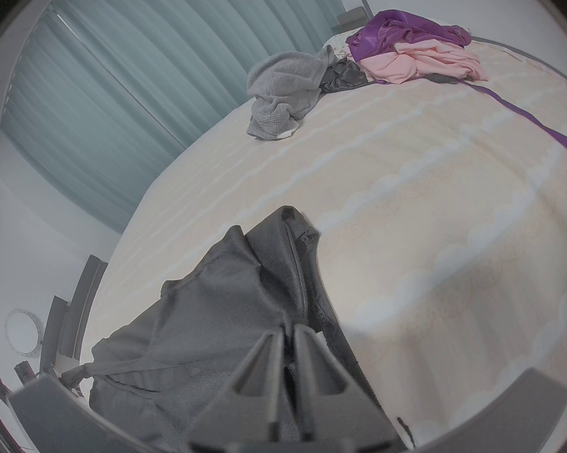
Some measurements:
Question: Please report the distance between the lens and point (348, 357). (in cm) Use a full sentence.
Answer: The camera is separated from point (348, 357) by 7.9 centimetres.

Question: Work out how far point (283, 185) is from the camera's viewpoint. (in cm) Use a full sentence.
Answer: Measured from the camera, point (283, 185) is 19.7 centimetres away.

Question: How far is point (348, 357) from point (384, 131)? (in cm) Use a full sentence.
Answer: The 3D distance between point (348, 357) and point (384, 131) comes to 21.4 centimetres.

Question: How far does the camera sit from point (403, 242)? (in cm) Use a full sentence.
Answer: Point (403, 242) has a depth from the camera of 9.9 centimetres.

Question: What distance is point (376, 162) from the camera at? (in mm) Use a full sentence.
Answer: The distance between the lens and point (376, 162) is 148 millimetres.

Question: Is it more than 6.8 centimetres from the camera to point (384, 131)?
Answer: Yes.

